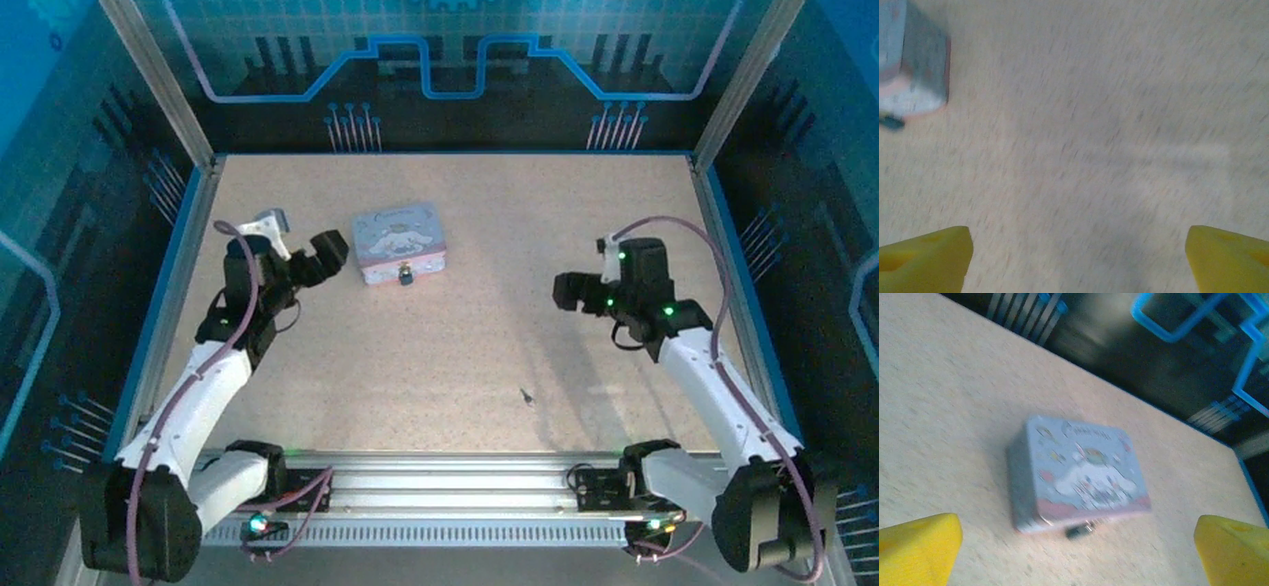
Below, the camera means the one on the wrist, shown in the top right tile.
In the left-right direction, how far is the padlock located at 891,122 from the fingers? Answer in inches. 9.9 inches left
